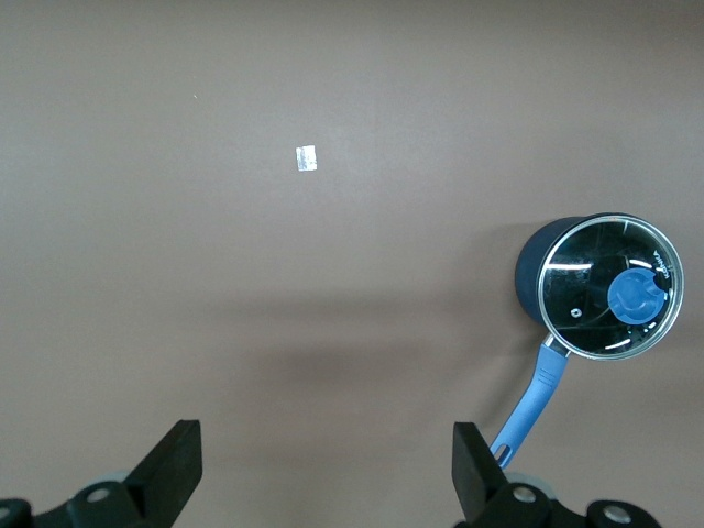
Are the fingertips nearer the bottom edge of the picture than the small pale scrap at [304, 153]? Yes.
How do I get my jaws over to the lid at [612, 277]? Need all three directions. Right: 29.5 cm, up: 2.5 cm, forward: 31.1 cm.
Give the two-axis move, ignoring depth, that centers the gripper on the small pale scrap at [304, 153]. Left: 5.6 cm, up: 17.6 cm.
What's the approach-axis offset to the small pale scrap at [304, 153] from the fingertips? 40.2 cm.
